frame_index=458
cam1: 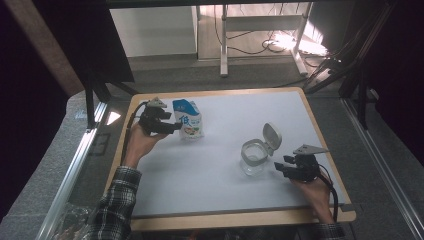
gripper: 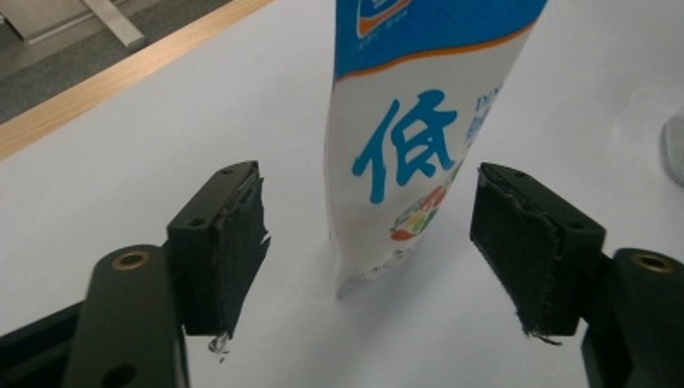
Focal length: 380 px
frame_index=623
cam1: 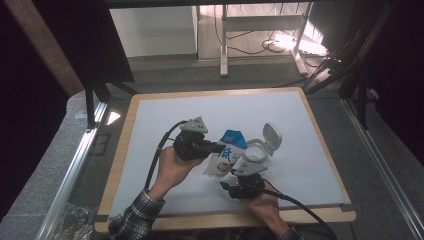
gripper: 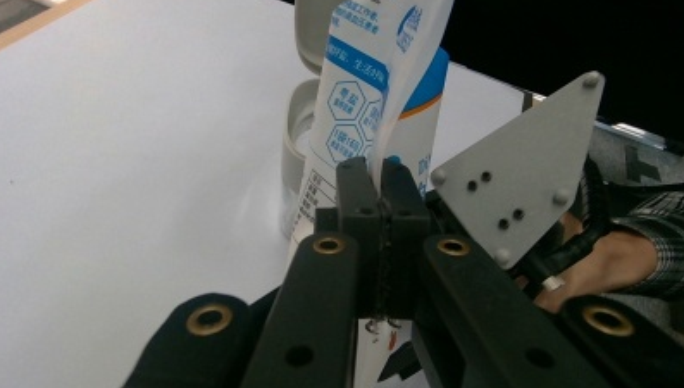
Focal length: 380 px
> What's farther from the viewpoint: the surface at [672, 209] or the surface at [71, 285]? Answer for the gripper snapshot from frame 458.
surface at [672, 209]
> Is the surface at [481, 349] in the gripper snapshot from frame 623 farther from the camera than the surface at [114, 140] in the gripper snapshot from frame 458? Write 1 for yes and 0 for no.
0
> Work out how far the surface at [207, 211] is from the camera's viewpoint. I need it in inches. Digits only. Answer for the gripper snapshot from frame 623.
12
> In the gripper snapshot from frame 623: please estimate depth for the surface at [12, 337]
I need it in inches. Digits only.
9
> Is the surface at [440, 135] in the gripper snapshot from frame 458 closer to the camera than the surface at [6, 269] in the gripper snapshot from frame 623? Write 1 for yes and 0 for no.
1
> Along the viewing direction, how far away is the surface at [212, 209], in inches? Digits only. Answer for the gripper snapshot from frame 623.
12
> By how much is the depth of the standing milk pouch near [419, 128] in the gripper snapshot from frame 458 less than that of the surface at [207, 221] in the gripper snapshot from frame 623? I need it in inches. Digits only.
7
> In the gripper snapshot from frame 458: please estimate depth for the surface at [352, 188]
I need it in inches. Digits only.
5
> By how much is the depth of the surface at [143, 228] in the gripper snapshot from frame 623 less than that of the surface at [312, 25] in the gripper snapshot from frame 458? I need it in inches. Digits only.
2
